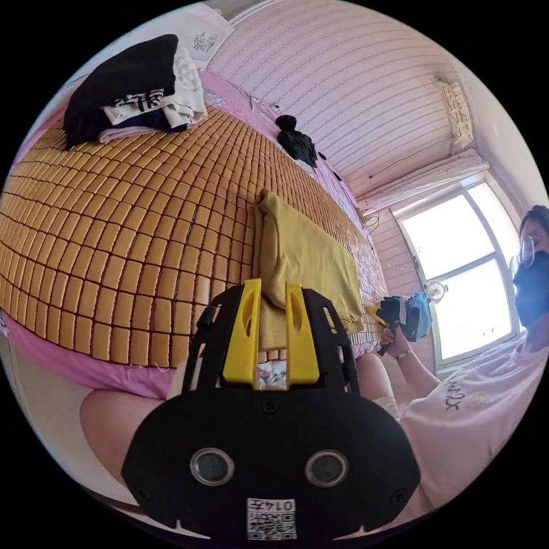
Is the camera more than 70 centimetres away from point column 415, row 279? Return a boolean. true
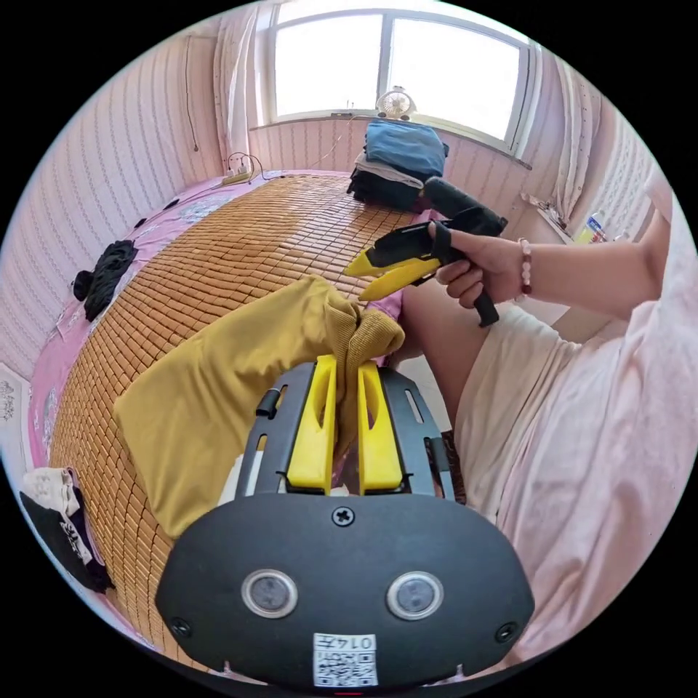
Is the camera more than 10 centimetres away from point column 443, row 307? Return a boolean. true
